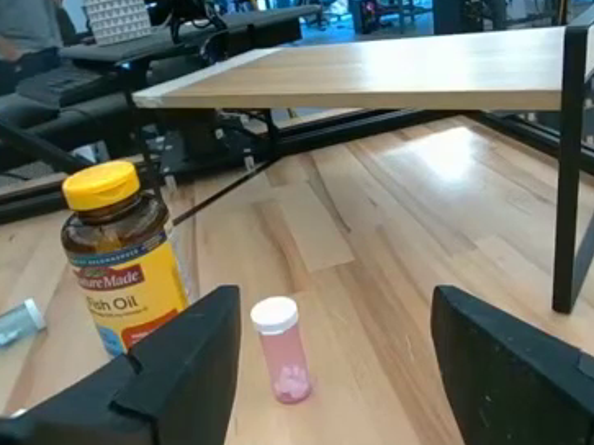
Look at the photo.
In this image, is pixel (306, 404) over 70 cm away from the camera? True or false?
false
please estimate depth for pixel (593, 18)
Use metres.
The depth is 0.282 m.
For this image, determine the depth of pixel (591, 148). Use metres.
Roughly 0.514 m.
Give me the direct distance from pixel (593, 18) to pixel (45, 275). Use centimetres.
It's about 50.8 cm.
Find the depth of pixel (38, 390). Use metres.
The camera is 0.372 m from pixel (38, 390).
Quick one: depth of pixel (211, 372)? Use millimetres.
Somewhere near 81 mm.
